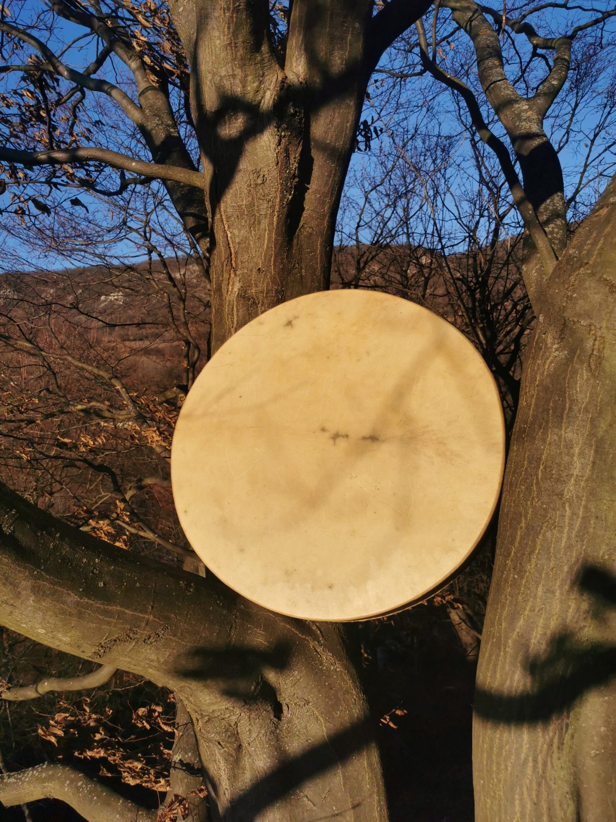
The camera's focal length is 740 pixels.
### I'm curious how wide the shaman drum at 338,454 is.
50.0 cm

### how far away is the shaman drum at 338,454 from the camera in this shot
108.1 cm

